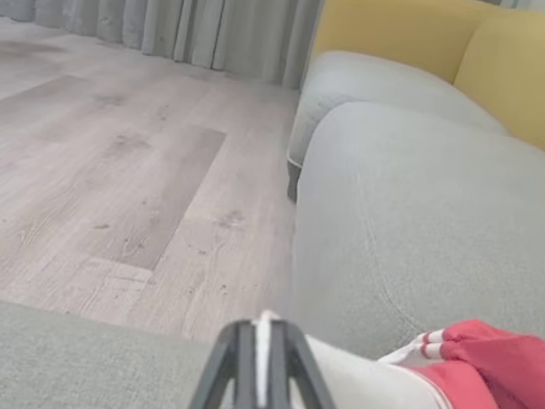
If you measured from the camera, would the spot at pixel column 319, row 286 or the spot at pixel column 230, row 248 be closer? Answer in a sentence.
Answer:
The spot at pixel column 319, row 286 is nearer.
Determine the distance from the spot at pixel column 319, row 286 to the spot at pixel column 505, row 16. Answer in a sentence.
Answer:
It comes to 6.4ft.
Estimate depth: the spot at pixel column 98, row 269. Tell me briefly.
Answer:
Close to 3.7ft.
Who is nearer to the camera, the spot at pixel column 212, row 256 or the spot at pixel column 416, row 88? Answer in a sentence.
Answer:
Pretty sure it's the spot at pixel column 212, row 256.
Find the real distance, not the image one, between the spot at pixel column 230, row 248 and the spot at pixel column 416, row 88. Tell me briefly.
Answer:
approx 2.9ft
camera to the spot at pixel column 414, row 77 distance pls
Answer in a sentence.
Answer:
That's 7.1ft.
